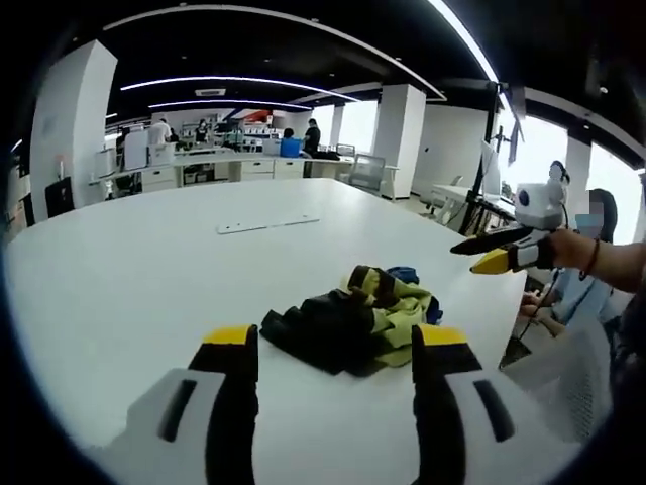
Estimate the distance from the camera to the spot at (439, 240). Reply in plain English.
Depth: 24.1 in.
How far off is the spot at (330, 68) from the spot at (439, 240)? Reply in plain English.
It's about 178.4 in.
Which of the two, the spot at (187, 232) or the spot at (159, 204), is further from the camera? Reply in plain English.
The spot at (159, 204) lies farther out.
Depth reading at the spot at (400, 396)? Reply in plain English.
7.3 in, roughly.
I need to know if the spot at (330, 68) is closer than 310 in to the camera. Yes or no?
Yes
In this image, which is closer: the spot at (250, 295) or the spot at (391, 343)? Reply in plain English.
The nearer one is the spot at (391, 343).
